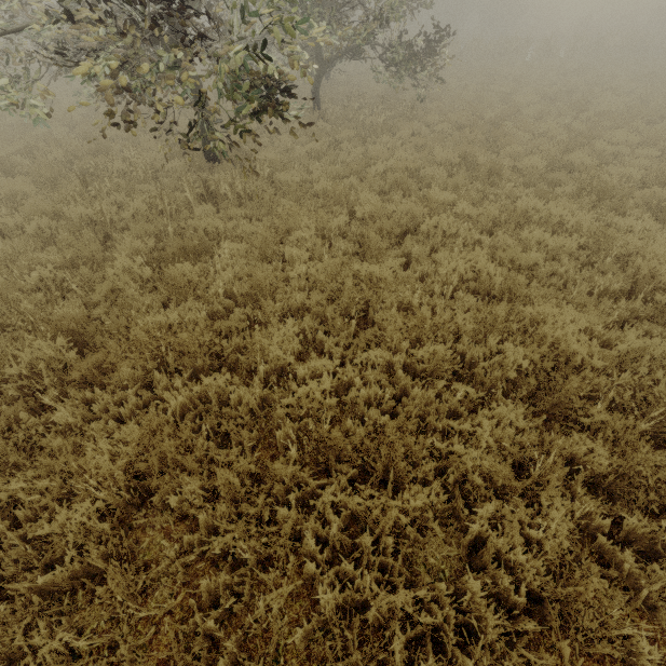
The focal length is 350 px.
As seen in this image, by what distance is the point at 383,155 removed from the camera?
9536 mm

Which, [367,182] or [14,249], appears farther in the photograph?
[367,182]

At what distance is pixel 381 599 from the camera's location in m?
2.51

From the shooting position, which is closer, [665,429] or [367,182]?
[665,429]

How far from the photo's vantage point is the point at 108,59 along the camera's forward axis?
16.0ft

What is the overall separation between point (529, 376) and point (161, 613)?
416 centimetres

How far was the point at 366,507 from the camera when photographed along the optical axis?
121 inches

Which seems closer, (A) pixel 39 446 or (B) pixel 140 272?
(A) pixel 39 446

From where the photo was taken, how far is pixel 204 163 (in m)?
9.21

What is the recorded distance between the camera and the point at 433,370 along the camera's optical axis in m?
4.35

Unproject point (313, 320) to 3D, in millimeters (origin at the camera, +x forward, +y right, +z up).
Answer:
(4921, -280, 184)

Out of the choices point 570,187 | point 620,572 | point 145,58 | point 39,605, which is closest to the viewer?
point 39,605

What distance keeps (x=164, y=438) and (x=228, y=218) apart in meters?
5.50

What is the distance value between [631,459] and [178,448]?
167 inches

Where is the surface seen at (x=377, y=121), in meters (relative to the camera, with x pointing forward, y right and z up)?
(12.47, 1.58, 7.61)

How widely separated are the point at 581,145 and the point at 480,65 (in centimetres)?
2021

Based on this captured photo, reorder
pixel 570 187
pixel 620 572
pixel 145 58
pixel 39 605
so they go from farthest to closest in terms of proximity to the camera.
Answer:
pixel 570 187 → pixel 145 58 → pixel 620 572 → pixel 39 605

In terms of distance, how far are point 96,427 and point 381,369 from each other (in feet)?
10.4

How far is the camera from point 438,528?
9.38ft

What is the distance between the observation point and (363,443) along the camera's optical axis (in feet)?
11.7

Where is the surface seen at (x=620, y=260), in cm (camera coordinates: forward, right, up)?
(607, 500, 126)

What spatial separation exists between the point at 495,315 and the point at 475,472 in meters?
2.13

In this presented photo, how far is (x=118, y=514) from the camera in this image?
2936mm
